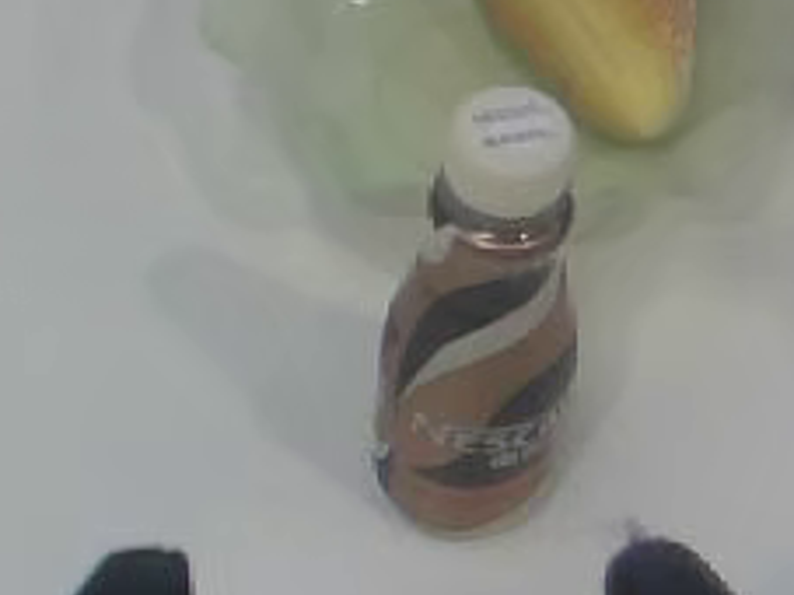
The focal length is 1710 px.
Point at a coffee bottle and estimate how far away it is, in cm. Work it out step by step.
Position in the image: (480, 327)
Edges: (401, 289), (577, 334)
Apparent size = √((577 − 401)² + (334 − 289)²) = 182 px
Real size ≈ 5.0 cm
Depth = focal length × real size ÷ apparent size = 1710 × 5.0 ÷ 182 = 47.0 cm
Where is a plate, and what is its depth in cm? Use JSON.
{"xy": [341, 1], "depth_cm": 66.2}
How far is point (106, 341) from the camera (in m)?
0.574
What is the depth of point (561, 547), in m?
0.531
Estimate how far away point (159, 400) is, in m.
0.560
